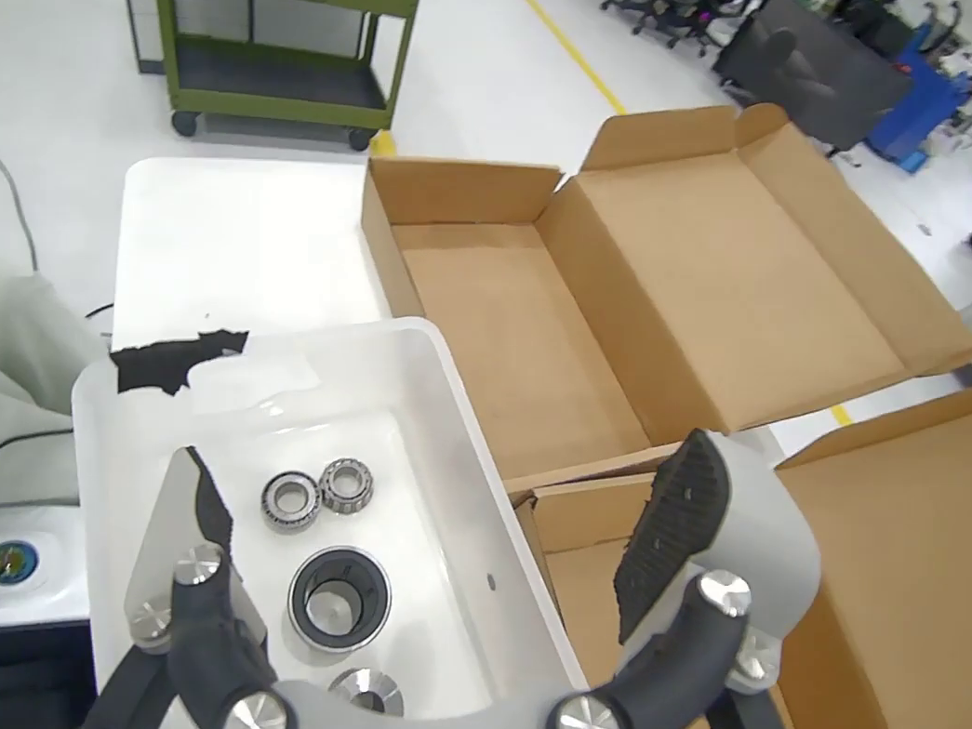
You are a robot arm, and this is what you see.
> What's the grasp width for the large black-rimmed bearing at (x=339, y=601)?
5.0 cm
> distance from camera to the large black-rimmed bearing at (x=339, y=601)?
28.8 cm
